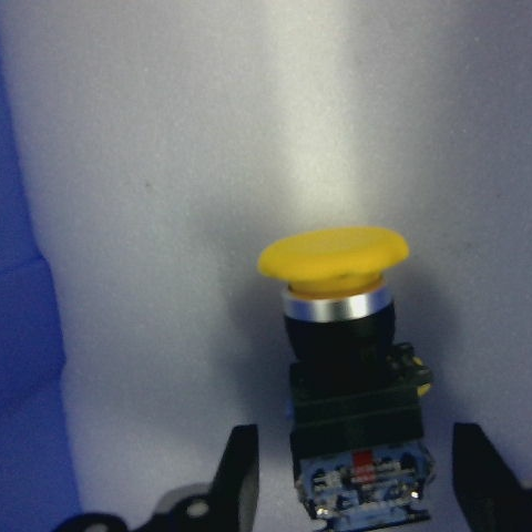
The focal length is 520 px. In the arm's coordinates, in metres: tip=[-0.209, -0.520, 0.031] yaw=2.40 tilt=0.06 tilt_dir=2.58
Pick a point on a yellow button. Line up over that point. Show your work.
Yellow button: pixel (328, 263)
Where the gripper would land: (354, 451)
Offset right in the picture ≈ -0.008 m
Offset up in the picture ≈ 0.061 m
Picture right, in the arm's axes = (cos(yaw), sin(yaw)) = (cos(2.40), sin(2.40)) = (-0.737, 0.675)
Picture up, in the arm's axes = (-sin(yaw), cos(yaw)) = (-0.675, -0.737)
Move = offset right * picture right + offset up * picture up = -0.008 * (-0.737, 0.675) + 0.061 * (-0.675, -0.737) = (-0.035, -0.050) m
New position = tip + move = (-0.209, -0.520) + (-0.035, -0.050) = (-0.244, -0.570) m
Distance to move = sqrt((-0.035)^2 + (-0.050)^2) = 0.061 m
Lined up before the move (within 0.02 m)? 0.061 >= 0.02, so no
